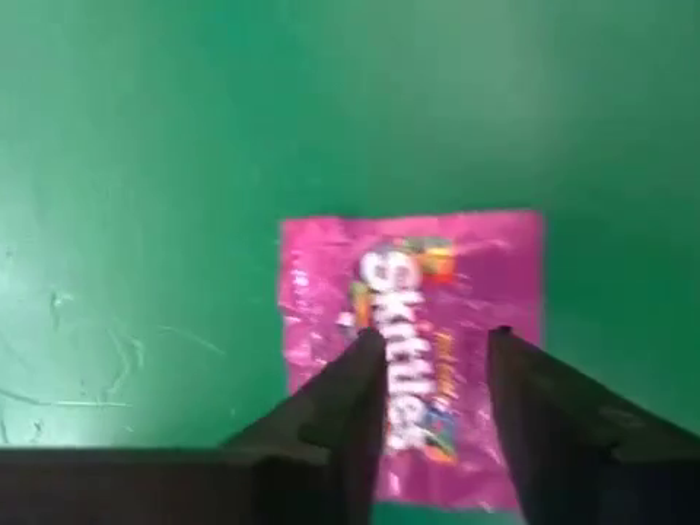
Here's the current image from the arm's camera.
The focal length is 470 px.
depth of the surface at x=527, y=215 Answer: 0.12 meters from the camera.
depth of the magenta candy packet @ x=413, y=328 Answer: 0.12 meters from the camera.
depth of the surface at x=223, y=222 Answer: 0.15 meters from the camera.
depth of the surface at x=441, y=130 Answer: 0.13 meters from the camera.
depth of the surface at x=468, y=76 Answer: 0.12 meters from the camera.
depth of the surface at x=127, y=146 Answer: 0.15 meters from the camera.
